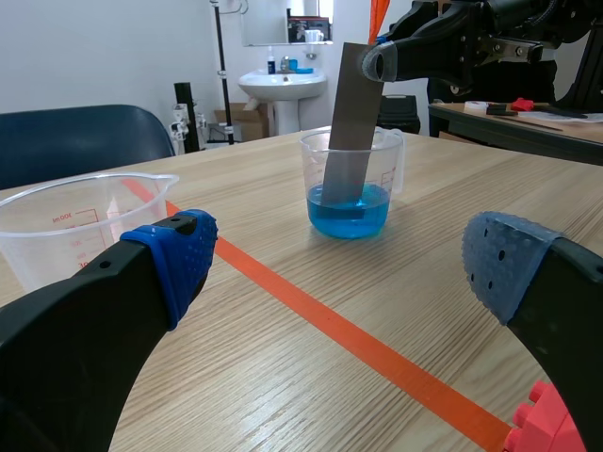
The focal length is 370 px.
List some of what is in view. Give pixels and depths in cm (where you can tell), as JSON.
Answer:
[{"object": "plate", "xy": [349, 122], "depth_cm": 32.5}, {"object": "beaker", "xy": [350, 182]}]

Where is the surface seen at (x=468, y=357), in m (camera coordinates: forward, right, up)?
(0.211, 0.094, -0.072)

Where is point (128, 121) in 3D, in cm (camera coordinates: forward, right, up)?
(67.2, -32.2, 20.4)

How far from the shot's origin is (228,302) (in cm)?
26.2

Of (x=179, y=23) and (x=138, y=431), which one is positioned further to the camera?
(x=179, y=23)

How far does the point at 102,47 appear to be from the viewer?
1927 mm

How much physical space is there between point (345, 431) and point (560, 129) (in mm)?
898

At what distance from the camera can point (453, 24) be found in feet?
0.88

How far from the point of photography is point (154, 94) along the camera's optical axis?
2.15 m

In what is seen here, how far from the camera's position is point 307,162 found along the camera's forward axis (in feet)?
1.11

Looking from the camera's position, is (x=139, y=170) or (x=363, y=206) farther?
(x=139, y=170)

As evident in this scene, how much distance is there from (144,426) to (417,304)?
0.18 m

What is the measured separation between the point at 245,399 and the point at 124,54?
230.1 centimetres

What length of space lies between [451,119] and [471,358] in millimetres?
999

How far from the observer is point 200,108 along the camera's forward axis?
2.33 meters

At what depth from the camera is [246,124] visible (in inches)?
86.43

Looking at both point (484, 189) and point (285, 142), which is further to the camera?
point (285, 142)

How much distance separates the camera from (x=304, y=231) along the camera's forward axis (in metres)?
0.37
